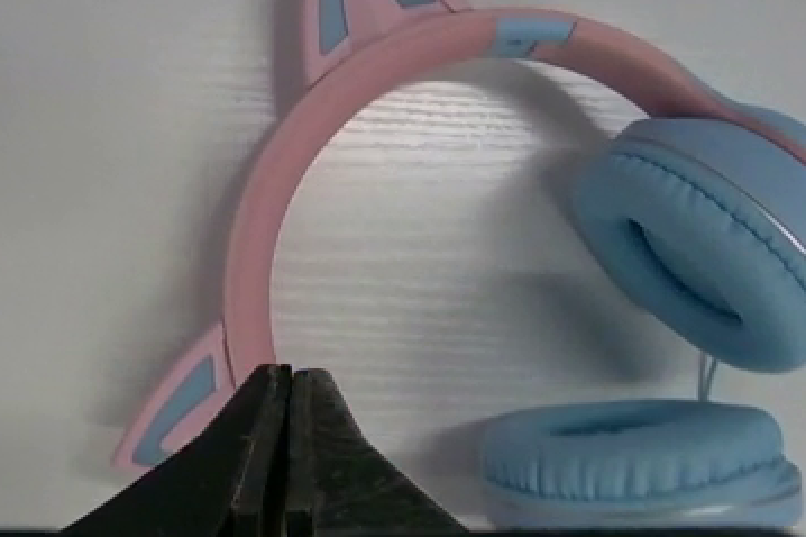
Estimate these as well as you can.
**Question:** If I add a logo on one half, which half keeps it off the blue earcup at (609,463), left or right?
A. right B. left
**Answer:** B

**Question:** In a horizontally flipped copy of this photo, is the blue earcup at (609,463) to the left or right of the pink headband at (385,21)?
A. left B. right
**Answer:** A

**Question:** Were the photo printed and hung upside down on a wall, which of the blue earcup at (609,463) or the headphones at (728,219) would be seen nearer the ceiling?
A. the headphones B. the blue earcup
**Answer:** B

